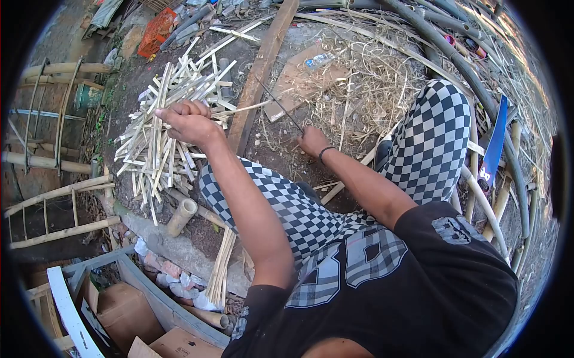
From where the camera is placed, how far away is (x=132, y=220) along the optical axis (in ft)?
2.909

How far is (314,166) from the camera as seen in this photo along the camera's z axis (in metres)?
0.666

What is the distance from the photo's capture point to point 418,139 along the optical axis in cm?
26.3

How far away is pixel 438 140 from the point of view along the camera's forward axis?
23.1 centimetres

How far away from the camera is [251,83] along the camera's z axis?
65.0 centimetres

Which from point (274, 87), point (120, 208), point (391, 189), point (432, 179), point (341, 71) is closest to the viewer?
point (432, 179)

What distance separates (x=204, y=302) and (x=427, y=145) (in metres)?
1.104

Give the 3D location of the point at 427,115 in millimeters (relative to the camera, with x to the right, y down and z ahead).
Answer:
(249, -106, 234)

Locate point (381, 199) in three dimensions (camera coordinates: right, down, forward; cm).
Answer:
(18.6, 4.5, 31.8)

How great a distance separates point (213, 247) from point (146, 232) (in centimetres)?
50.6

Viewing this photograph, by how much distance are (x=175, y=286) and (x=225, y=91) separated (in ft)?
3.574

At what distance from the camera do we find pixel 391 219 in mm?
288

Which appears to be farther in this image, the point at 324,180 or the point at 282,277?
the point at 324,180

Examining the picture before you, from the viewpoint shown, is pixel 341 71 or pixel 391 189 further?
pixel 341 71

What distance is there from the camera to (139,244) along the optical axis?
31.64 inches

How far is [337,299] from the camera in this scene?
0.198 metres

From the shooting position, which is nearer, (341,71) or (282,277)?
(282,277)

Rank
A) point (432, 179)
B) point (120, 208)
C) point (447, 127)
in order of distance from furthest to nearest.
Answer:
1. point (120, 208)
2. point (432, 179)
3. point (447, 127)

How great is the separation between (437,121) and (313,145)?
13.02 inches

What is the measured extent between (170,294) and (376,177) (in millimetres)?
1260

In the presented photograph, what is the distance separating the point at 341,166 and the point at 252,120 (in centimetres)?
43.2

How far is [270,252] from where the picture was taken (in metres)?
0.328

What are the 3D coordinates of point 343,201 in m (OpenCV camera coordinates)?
(0.212, 0.093, 0.640)
